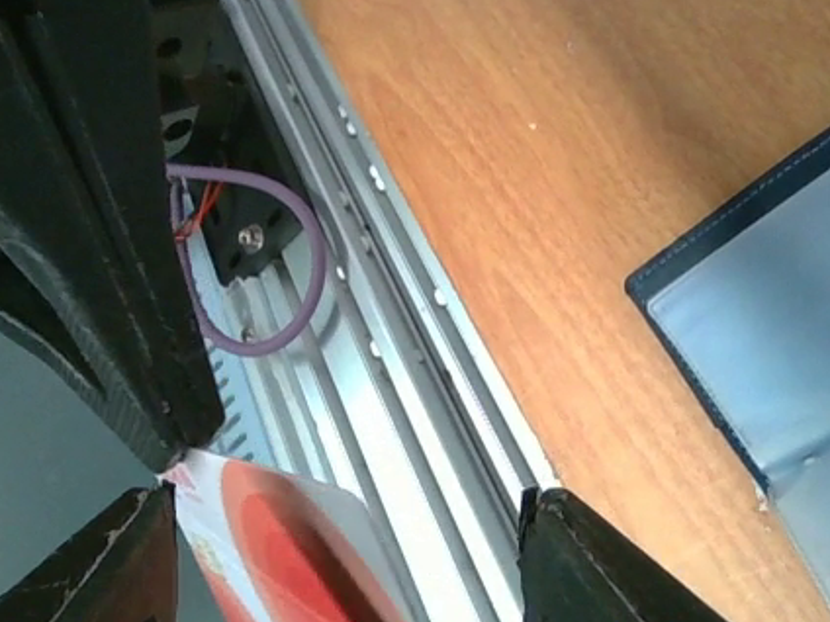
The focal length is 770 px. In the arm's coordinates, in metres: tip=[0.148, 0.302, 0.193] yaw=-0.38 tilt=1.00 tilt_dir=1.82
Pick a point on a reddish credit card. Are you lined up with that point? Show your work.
Reddish credit card: at (284, 544)
Spot straight below the gripper: (347, 527)
Offset right in the image ≈ -0.012 m
Offset up in the image ≈ -0.003 m
Image right, in the arm's axes = (cos(yaw), sin(yaw)) = (cos(-0.38), sin(-0.38)) = (0.929, -0.371)
Image up, in the arm's axes = (-sin(yaw), cos(yaw)) = (0.371, 0.929)
Move = offset right · image right + offset up · image up = -0.012 · (0.929, -0.371) + (-0.003) · (0.371, 0.929) = (-0.012, 0.002) m
Target = tip + move = (0.148, 0.302) + (-0.012, 0.002) = (0.136, 0.304) m
Distance to move = √((-0.012)² + 0.002²) = 0.012 m
Lined up (within 0.02 m)? 0.012 < 0.02, so yes
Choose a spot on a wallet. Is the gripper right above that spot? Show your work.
Wallet: at (811, 310)
Spot straight below the gripper: (347, 527)
Offset right in the image ≈ 0.021 m
Offset up in the image ≈ 0.055 m
Image right, in the arm's axes = (cos(yaw), sin(yaw)) = (cos(-0.38), sin(-0.38)) = (0.929, -0.371)
Image up, in the arm's axes = (-sin(yaw), cos(yaw)) = (0.371, 0.929)
Move = offset right · image right + offset up · image up = 0.021 · (0.929, -0.371) + 0.055 · (0.371, 0.929) = (0.040, 0.043) m
Target = tip + move = (0.148, 0.302) + (0.040, 0.043) = (0.188, 0.345) m
Distance to move = √(0.040² + 0.043²) = 0.059 m
Lined up (within 0.02 m)? 0.059 ≥ 0.02, so no
